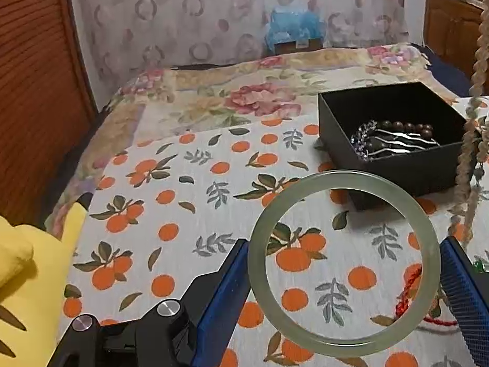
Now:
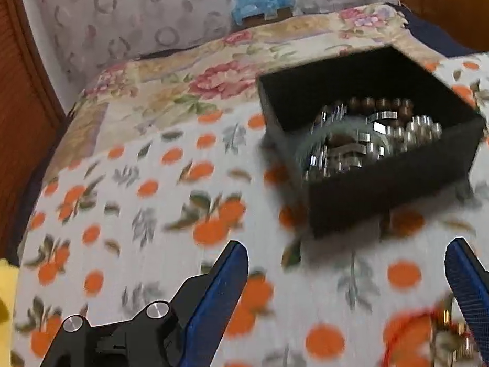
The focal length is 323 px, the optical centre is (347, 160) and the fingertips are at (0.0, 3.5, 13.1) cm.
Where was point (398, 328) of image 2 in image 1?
[414, 273]
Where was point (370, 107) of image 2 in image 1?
[399, 127]
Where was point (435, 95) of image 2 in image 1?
[450, 121]
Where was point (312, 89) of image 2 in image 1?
[359, 107]
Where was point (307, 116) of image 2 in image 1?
[353, 127]
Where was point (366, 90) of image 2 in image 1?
[399, 114]
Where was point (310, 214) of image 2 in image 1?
[353, 195]
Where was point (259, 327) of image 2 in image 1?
[313, 266]
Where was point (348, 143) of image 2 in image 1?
[384, 149]
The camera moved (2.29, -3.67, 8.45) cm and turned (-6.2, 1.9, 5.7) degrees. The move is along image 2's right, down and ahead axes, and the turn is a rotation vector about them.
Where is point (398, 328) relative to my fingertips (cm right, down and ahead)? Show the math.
Match in image 1: (414, 273)
Lens distortion: too large to triangulate
Depth ≈ 16.0 cm
Right of the camera ≈ 2.8 cm
Down from the camera ≈ 9.3 cm
Offset = (right, down, depth) - fingertips = (2.8, 9.3, 16.0) - (0.0, 3.5, 13.1) = (2.8, 5.8, 2.9) cm
If I closed now, would that point be between the fingertips? no
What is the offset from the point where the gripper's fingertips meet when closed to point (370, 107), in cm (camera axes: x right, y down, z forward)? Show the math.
Match in image 1: (399, 127)
Lens distortion: small
With the camera's turn undone = (399, 127) rotated by (6.2, -1.9, -5.7) degrees = (384, 87)
Disparity in y = 87 - 107 = -20 px
Pixels from centre = 87 - 160 = -73 px
Depth = (focal length · move down - pixels from centre · move ahead) / disparity = (323 · (-3.67) - (-73) · 8.45) / (-20) = (-1185.41 - (-616.85)) / (-20) = -568.56 / (-20) = 28.4 cm
Right of the camera = (x - centre x) · depth / focal length = (370 - 347) · 28.4 / 323 = 2.0 cm
Down from the camera = (y - centre y) · depth / focal length = (107 - 160) · 28.4 / 323 = -4.7 cm
Offset = (right, down, depth) - fingertips = (2.0, -4.7, 28.4) - (0.0, 3.5, 13.1) = (2.0, -8.2, 15.3) cm
If I closed now, would that point be between the fingertips? no
